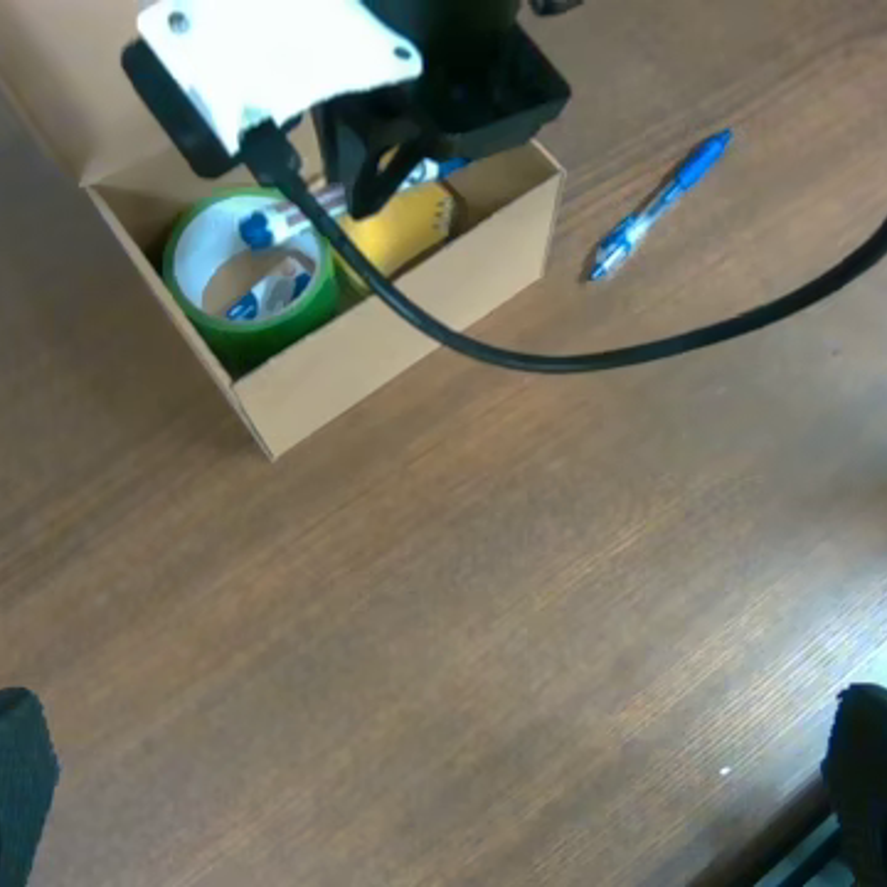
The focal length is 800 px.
Judging by the camera image, is 'the gripper is not to the right of the tape roll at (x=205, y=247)' true or false?
=> False
If someone looks at this photo as it is, which side, left or right, should they search for the tape roll?
=> Left
Pulling the cardboard box at (x=50, y=40) to centre it in the picture: is the leading edge its left or right side?
=> Right
